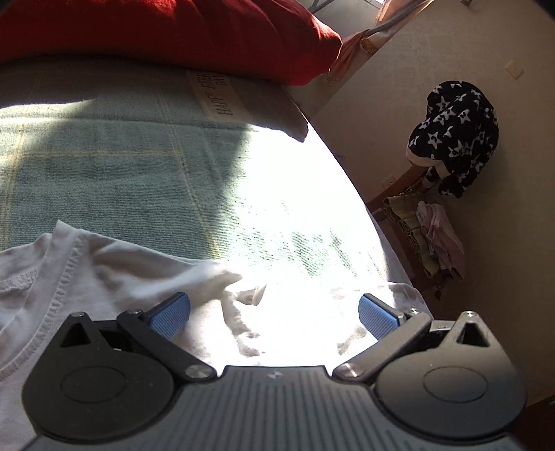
Give me the range from the camera to pixel 326,117. Answer in cm. Answer: 144.9 cm, roughly.
Assess if pixel 392,130 is at a larger distance from the camera than pixel 224,271. (yes/no) Answer: yes
Okay, pixel 93,188 versus pixel 459,98: which one's closer to the camera? Answer: Pixel 93,188, it seems.
Compute the depth of pixel 390,29 in camera coordinates. Answer in cm. Answer: It's about 103.0 cm away.
Give me the range from the camera to pixel 454,65. Answer in cm. Answer: 82.5 cm from the camera.
